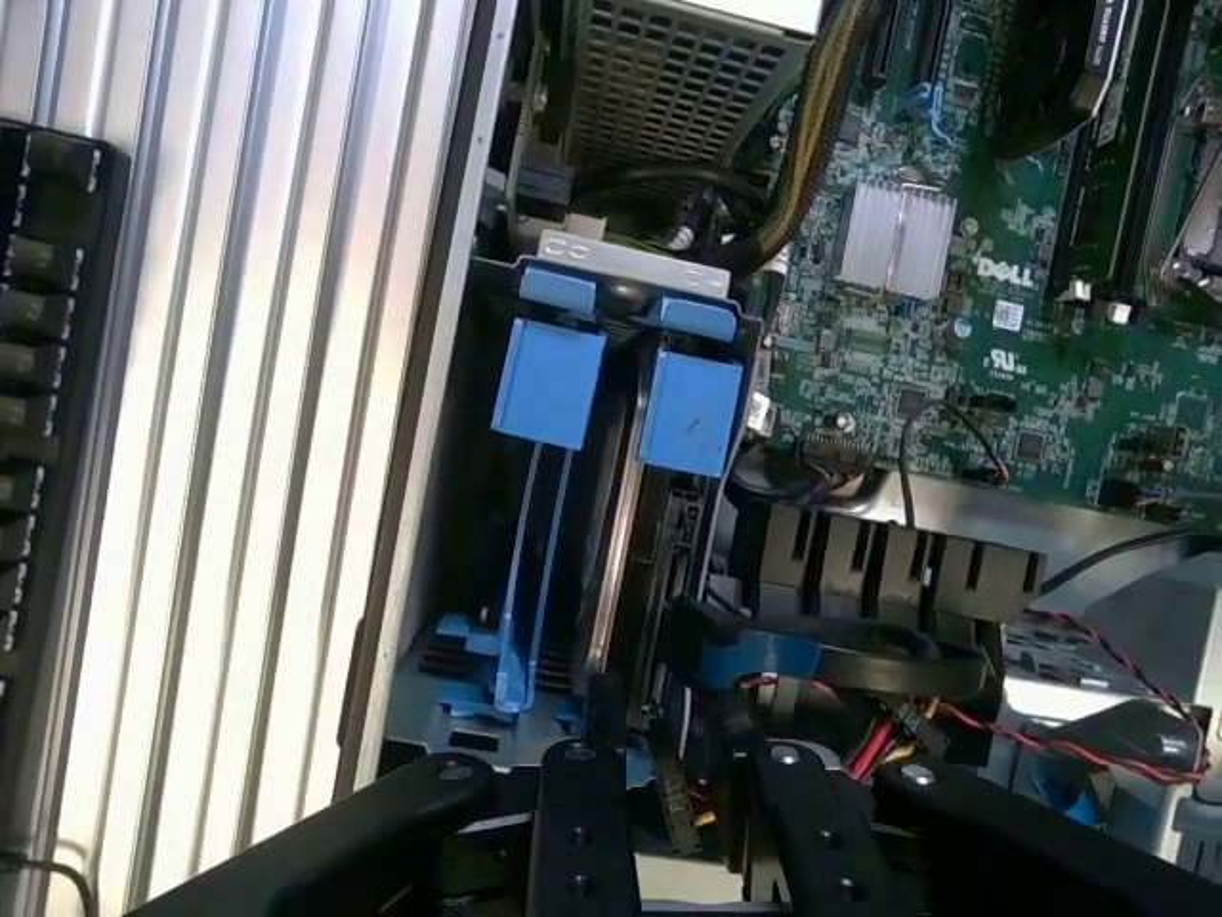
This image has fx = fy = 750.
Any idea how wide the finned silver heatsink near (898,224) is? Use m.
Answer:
approx. 0.046 m
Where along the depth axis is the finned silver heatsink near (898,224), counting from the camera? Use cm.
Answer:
approx. 30.9 cm
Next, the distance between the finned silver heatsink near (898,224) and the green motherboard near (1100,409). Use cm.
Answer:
approx. 12.7 cm
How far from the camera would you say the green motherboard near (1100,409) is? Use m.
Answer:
approx. 0.332 m
